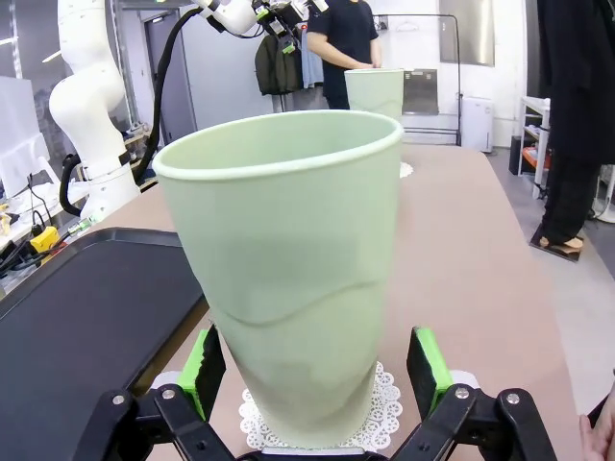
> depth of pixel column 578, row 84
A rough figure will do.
1.17 m
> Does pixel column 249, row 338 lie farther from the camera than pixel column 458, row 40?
no
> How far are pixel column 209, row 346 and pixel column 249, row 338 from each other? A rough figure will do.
0.02 m
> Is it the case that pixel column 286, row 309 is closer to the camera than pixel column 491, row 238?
yes
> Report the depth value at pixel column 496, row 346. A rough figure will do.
0.22 m
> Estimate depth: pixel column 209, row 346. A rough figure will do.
0.13 m
